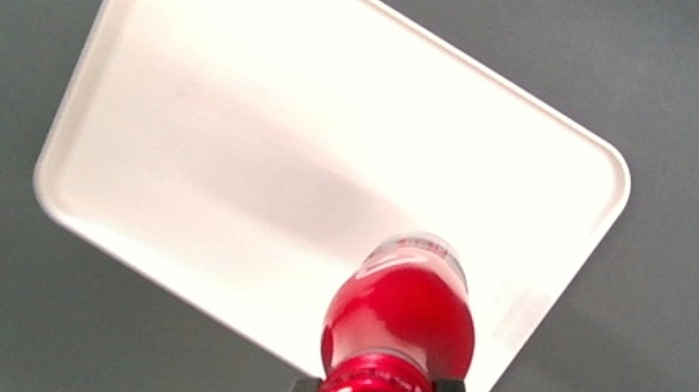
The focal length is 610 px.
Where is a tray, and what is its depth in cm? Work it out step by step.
Position in the image: (259, 122)
Edges: (91, 33), (545, 313)
Apparent size = √((545 - 91)² + (313 - 33)²) = 533 px
Real size ≈ 36.5 cm
Depth = focal length · real size / apparent size = 610 · 36.5 / 533 = 41.8 cm
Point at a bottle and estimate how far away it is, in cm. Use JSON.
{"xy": [382, 353], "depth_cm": 13.5}
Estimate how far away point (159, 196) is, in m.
0.436
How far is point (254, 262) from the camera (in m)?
0.443
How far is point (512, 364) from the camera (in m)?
0.442
